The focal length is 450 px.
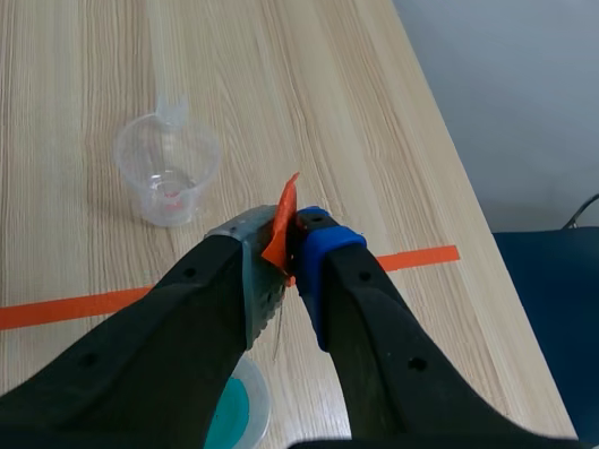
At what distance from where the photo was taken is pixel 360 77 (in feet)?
2.078

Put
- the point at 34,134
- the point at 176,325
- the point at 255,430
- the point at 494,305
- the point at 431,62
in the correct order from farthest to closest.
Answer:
the point at 431,62
the point at 494,305
the point at 34,134
the point at 255,430
the point at 176,325

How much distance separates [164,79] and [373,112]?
0.903ft

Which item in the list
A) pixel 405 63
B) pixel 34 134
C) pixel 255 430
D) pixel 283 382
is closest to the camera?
pixel 255 430

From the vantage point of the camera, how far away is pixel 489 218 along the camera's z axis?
1306mm

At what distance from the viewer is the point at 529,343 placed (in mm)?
514

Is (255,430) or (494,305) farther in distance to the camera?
(494,305)

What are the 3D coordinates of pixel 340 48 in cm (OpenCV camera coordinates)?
(6.1, -26.3, 64.9)

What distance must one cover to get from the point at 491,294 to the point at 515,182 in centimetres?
73.8

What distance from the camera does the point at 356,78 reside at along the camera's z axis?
2.065 feet

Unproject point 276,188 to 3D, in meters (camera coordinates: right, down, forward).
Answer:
(-0.026, -0.043, 0.523)

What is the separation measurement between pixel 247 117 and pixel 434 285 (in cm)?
30.8

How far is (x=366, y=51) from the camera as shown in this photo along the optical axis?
2.165 feet

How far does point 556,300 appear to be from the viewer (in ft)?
2.901

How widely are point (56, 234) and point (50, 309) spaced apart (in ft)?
0.242

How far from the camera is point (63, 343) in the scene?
15.97 inches

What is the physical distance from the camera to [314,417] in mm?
427

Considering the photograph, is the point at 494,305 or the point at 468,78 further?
the point at 468,78

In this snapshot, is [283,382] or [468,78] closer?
[283,382]

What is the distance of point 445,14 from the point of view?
2.784 ft

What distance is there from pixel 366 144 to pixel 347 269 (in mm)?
511

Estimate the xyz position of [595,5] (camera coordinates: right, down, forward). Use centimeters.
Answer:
(52.7, -39.3, 73.6)

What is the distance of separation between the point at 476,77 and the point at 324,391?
0.790 m
